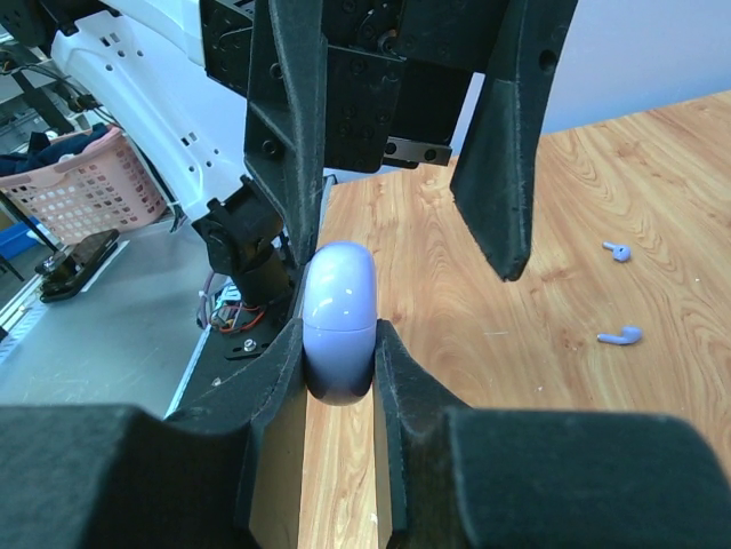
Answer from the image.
Point (x=644, y=184) and point (x=146, y=57): which is further from the camera?
a) point (x=146, y=57)
b) point (x=644, y=184)
b
What distance separates point (x=489, y=236) from point (x=596, y=81)?
a) 15.8cm
b) 65.0cm
c) 32.0cm
b
Which is nearest the camera out of point (x=516, y=253) and point (x=596, y=81)?
a) point (x=596, y=81)
b) point (x=516, y=253)
b
please estimate depth for point (x=489, y=236)
a) 8.2cm
b) 31.2cm
c) 4.2cm
d) 16.0cm
d
For the log: distance between point (x=524, y=374) and point (x=663, y=198)?
a) 59.3cm
b) 28.9cm
c) 121.8cm
b
distance camera point (x=663, y=198)
a) 49.6cm
b) 109.0cm
a
How far away does point (x=524, y=374) sit from the point where this was shot?
a) 20.5cm
b) 37.7cm
b
